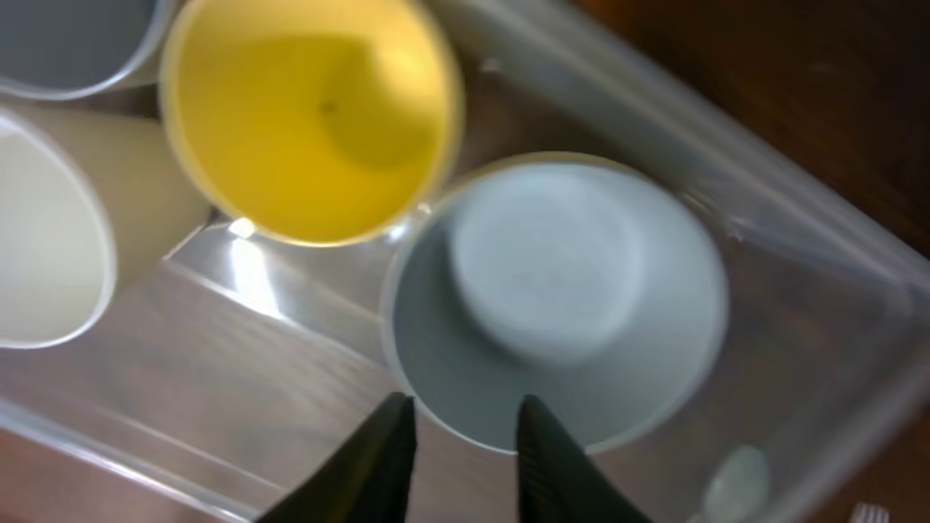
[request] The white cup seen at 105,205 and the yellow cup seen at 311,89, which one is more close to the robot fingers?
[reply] The white cup.
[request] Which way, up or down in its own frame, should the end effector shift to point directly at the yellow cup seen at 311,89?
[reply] Up.
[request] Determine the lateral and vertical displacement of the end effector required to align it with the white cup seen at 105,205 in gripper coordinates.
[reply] Left 102 mm, then up 30 mm.
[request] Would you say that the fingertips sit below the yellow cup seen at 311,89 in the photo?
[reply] Yes.
